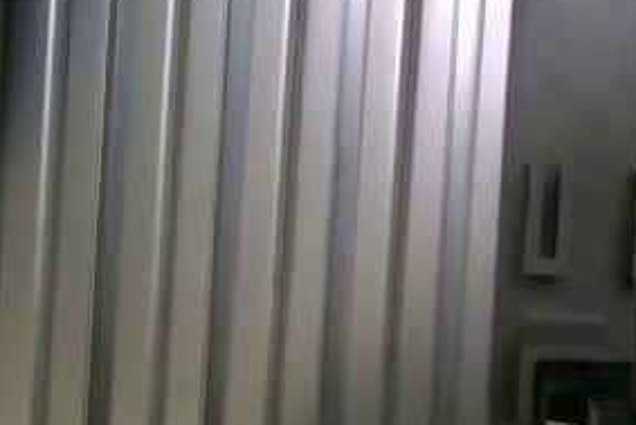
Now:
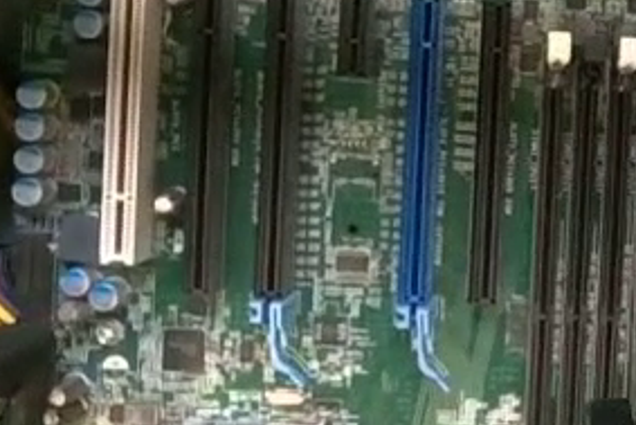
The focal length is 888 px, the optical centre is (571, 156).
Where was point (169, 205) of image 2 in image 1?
out of view
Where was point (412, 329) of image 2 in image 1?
out of view
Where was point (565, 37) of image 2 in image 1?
out of view
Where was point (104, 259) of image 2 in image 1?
out of view
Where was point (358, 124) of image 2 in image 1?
out of view
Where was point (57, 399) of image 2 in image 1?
out of view
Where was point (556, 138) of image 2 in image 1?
out of view
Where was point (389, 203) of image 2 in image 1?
out of view
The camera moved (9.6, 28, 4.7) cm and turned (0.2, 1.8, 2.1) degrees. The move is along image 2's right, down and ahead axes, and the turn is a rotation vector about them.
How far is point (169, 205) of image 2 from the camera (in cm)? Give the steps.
Match in image 1: out of view, so can't triangulate
Depth ≈ 24.6 cm
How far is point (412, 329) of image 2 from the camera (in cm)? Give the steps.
Match in image 1: out of view, so can't triangulate
Depth ≈ 26.2 cm
